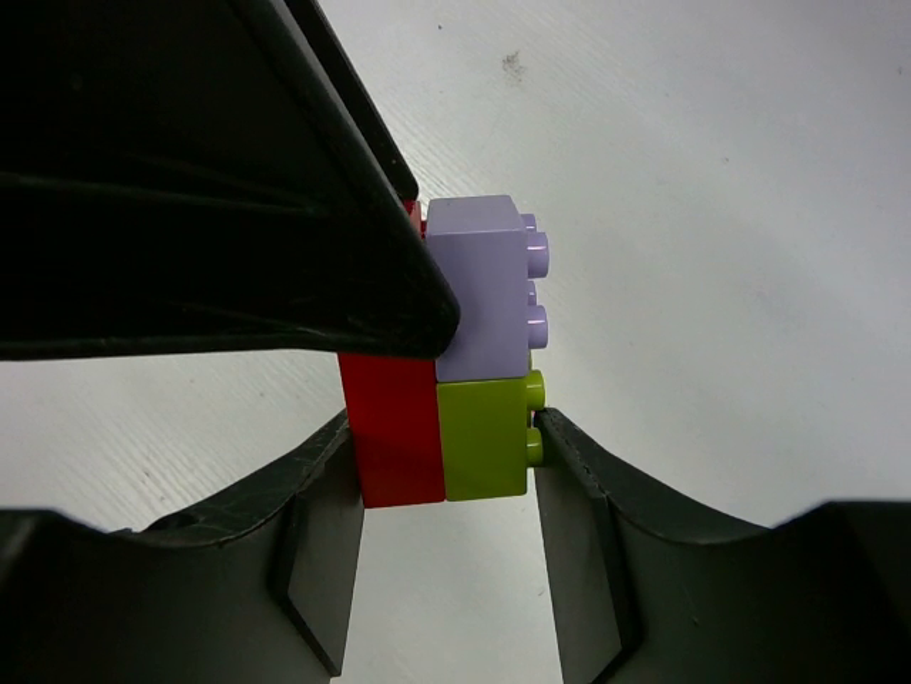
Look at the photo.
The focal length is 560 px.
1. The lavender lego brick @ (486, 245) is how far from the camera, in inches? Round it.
4 in.
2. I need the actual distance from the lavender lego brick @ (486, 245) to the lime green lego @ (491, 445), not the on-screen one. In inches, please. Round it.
2 in.
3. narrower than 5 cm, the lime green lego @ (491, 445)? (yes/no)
Yes.
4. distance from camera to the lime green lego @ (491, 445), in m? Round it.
0.12 m.
